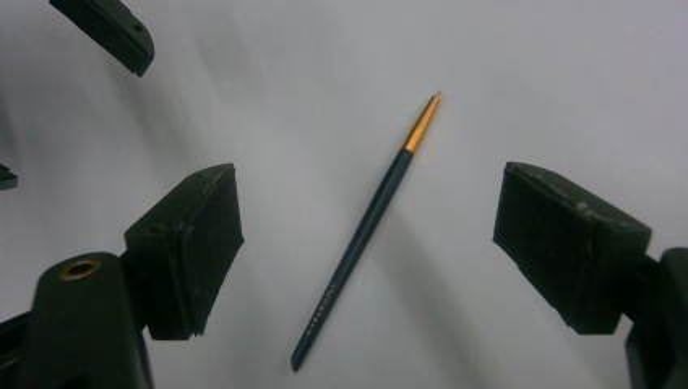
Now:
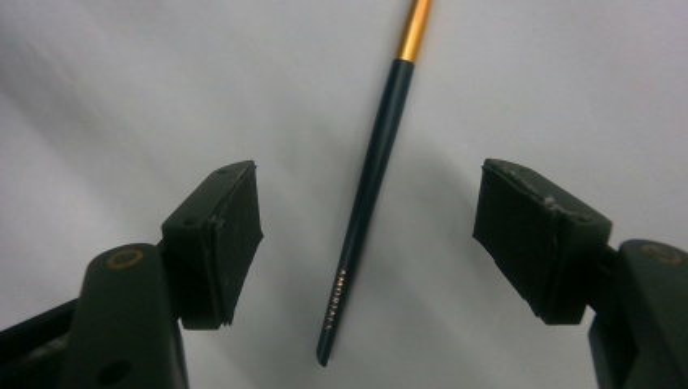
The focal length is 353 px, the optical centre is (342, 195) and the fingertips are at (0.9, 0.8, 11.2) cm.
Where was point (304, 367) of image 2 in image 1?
[276, 370]
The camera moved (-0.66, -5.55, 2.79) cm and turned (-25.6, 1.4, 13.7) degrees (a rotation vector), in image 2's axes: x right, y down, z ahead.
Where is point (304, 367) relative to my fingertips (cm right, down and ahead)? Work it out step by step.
Match in image 1: (276, 370)
Lens distortion: small
Without the rotation = (276, 370) rotated by (25.6, -1.4, -13.7) degrees = (296, 211)
Shift in y = 211 - 367 = -156 px
Pixels from centre = 211 - 195 = 16 px
Depth = (focal length * move down - pixels from centre * move ahead) / shift = (353 * (-5.55) - 16 * 2.79) / (-156) = (-1959.15 - 44.64) / (-156) = -2003.79 / (-156) = 12.8 cm
Right of the camera = (x - centre x) * depth / focal length = (304 - 342) * 12.8 / 353 = -1.4 cm
Down from the camera = (y - centre y) * depth / focal length = (367 - 195) * 12.8 / 353 = 6.2 cm
From the fingertips = (right, down, depth) - fingertips = (-1.4, 6.2, 12.8) - (0.9, 0.8, 11.2) = (-2.3, 5.4, 1.6) cm
If I closed now, would that point be between the fingertips? no
